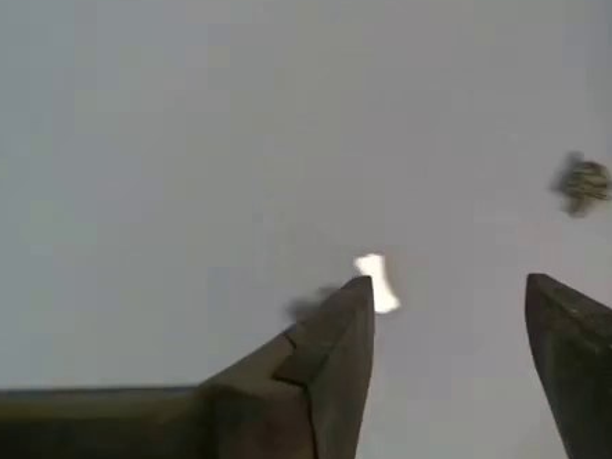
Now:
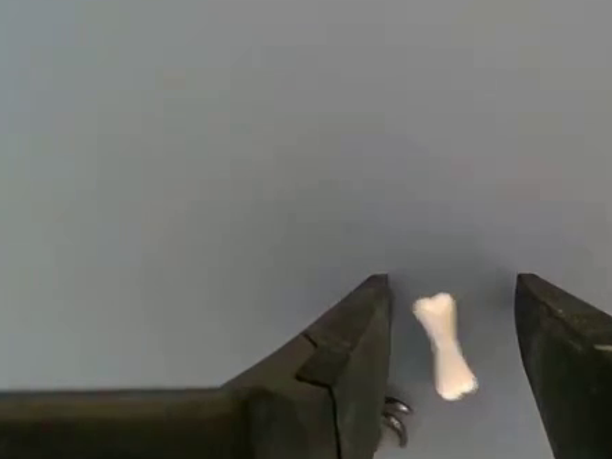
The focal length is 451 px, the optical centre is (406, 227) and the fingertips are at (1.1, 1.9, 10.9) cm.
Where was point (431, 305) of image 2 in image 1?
[365, 262]
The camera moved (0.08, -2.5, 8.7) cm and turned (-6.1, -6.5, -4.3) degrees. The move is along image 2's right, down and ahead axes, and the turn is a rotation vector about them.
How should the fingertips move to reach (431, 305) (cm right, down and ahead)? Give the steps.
Same point in image 1: (365, 262)
Lens distortion: small
With the camera's turn undone = (365, 262) rotated by (6.1, 6.5, 4.3) degrees = (416, 213)
Parallax in y = 213 - 305 = -92 px
Pixels from centre = 213 - 227 = -14 px
Depth = (focal length * move down - pixels from centre * move ahead) / parallax = (451 * (-2.5) - (-14) * 8.7) / (-92) = (-1127.5 - (-121.8)) / (-92) = -1005.7 / (-92) = 10.9 cm
Right of the camera = (x - centre x) * depth / focal length = (431 - 406) * 10.9 / 451 = 0.6 cm
Down from the camera = (y - centre y) * depth / focal length = (305 - 227) * 10.9 / 451 = 1.9 cm
Offset = (right, down, depth) - fingertips = (0.6, 1.9, 10.9) - (1.1, 1.9, 10.9) = (-0.5, 0.0, 0.0) cm
Between the fingers? yes
